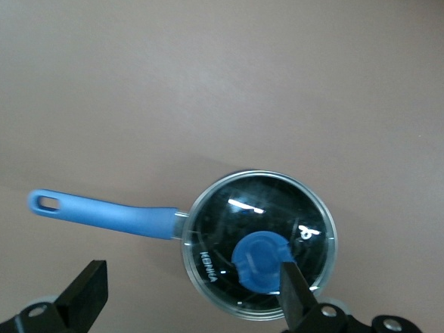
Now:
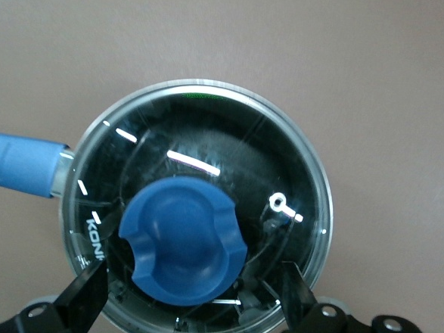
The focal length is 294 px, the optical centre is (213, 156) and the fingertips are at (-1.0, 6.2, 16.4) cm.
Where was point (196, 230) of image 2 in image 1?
[269, 255]
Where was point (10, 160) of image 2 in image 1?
[151, 221]
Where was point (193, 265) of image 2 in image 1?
[269, 272]
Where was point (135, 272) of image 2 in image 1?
[240, 278]
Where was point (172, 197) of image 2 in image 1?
[256, 241]
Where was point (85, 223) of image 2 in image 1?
[199, 254]
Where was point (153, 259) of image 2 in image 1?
[249, 272]
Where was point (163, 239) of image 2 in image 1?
[253, 261]
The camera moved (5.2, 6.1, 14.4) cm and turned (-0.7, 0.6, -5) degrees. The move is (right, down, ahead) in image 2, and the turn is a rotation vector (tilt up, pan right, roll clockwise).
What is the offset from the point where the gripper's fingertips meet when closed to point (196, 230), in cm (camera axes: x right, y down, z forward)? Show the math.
In image 1: (269, 255)
Lens distortion: small
Corrected for the turn = (269, 255) rotated by (0.7, -0.6, 5) degrees = (257, 255)
Disparity in x = 257 - 196 = 61 px
Pixels from centre = 257 - 213 = 44 px
Depth = (focal length * move right - pixels from centre * move ahead) / disparity = (294 * 5.2 - 44 * 14.4) / 61 = (1528.8 - 633.6) / 61 = 895.2 / 61 = 14.7 cm
Right of the camera = (x - centre x) * depth / focal length = (196 - 213) * 14.7 / 294 = -0.8 cm
Down from the camera = (y - centre y) * depth / focal length = (230 - 156) * 14.7 / 294 = 3.7 cm
From the fingertips = (right, down, depth) - fingertips = (-0.8, 3.7, 14.7) - (-1.0, 6.2, 16.4) = (0.2, -2.5, -1.7) cm
Between the fingers? no
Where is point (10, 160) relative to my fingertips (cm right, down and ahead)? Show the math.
In image 1: (151, 221)
Lens distortion: small
Corrected for the turn = (151, 221) rotated by (0.7, -0.6, 5) degrees = (143, 212)
Disparity in x = 143 - 10 = 133 px
Pixels from centre = 143 - 213 = -70 px
Depth = (focal length * move right - pixels from centre * move ahead) / disparity = (294 * 5.2 - (-70) * 14.4) / 133 = (1528.8 - (-1008)) / 133 = 2536.8 / 133 = 19.1 cm
Right of the camera = (x - centre x) * depth / focal length = (10 - 213) * 19.1 / 294 = -13.2 cm
Down from the camera = (y - centre y) * depth / focal length = (160 - 156) * 19.1 / 294 = 0.3 cm
From the fingertips = (right, down, depth) - fingertips = (-13.2, 0.3, 19.1) - (-1.0, 6.2, 16.4) = (-12.2, -5.9, 2.7) cm
Between the fingers? no
